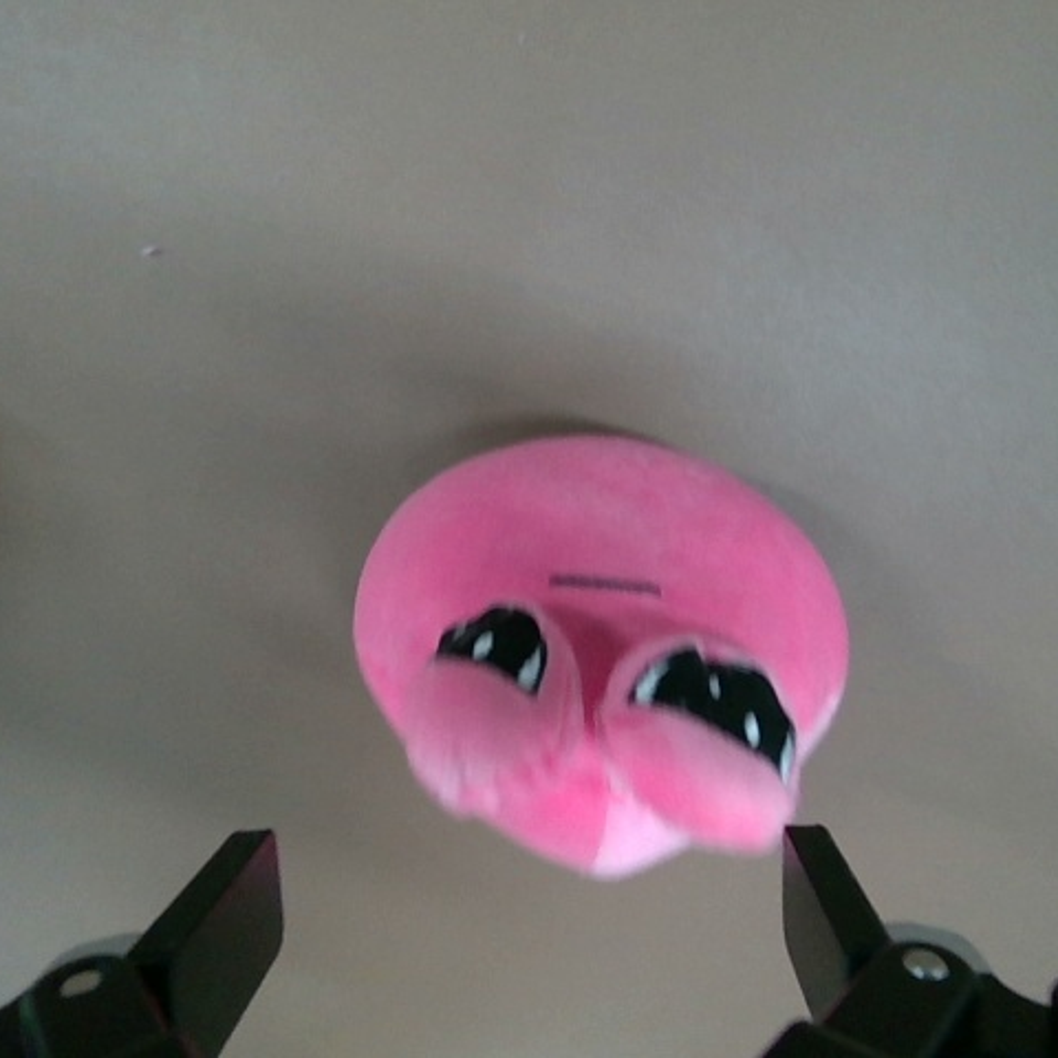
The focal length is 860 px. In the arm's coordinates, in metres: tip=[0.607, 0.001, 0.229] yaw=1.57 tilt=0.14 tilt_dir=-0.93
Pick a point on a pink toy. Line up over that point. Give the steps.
Pink toy: at (600, 638)
Going straight down, the gripper lands at: (566, 732)
Offset right in the image ≈ 0.005 m
Offset up in the image ≈ 0.012 m
Image right, in the arm's axes = (cos(yaw), sin(yaw)) = (cos(1.57), sin(1.57)) = (0.001, 1.000)
Image up, in the arm's axes = (-sin(yaw), cos(yaw)) = (-1.000, 0.001)
Move = offset right × image right + offset up × image up = 0.005 × (0.001, 1.000) + 0.012 × (-1.000, 0.001) = (-0.012, 0.005) m
New position = tip + move = (0.607, 0.001) + (-0.012, 0.005) = (0.595, 0.006) m
Length of the move = √((-0.012)² + 0.005²) = 0.013 m
Lined up already (within 0.02 m)? 0.013 < 0.02, so yes
